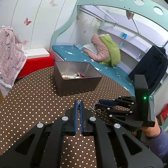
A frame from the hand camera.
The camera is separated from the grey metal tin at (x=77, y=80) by twenty-one centimetres.
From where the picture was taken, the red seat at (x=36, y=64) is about ninety-nine centimetres away.
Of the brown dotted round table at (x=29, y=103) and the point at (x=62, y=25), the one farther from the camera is the point at (x=62, y=25).
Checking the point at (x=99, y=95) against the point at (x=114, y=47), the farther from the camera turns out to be the point at (x=114, y=47).
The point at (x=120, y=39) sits one hundred forty centimetres from the camera.
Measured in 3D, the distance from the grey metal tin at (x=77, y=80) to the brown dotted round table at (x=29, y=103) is fifteen centimetres.
